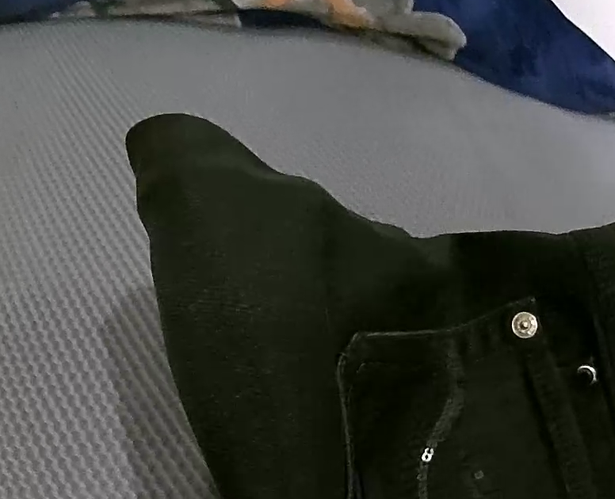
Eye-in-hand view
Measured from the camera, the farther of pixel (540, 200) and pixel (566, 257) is pixel (540, 200).
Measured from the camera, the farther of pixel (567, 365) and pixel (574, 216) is pixel (574, 216).
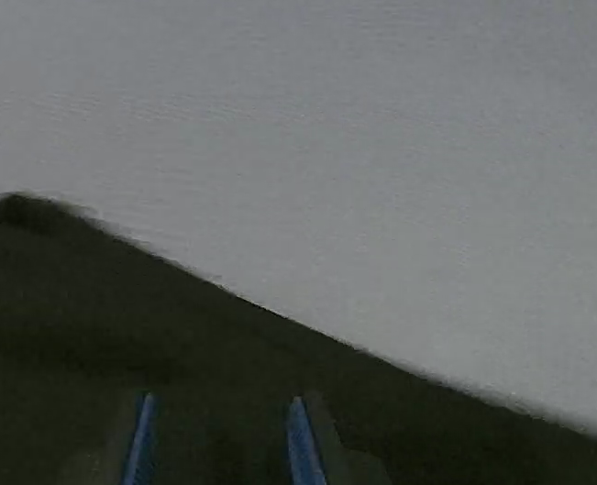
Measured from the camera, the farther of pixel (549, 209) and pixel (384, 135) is pixel (384, 135).
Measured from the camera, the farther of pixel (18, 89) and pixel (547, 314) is pixel (18, 89).
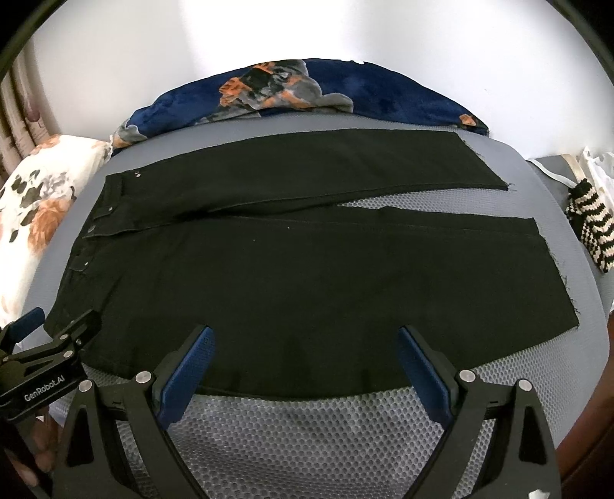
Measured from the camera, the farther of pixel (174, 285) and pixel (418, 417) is pixel (174, 285).
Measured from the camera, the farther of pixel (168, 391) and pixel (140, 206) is pixel (140, 206).
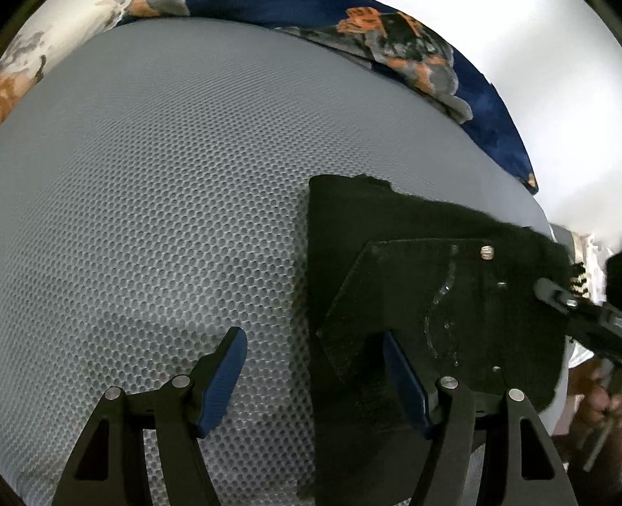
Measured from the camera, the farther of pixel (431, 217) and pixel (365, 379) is pixel (431, 217).
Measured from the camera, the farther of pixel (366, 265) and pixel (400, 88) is pixel (400, 88).
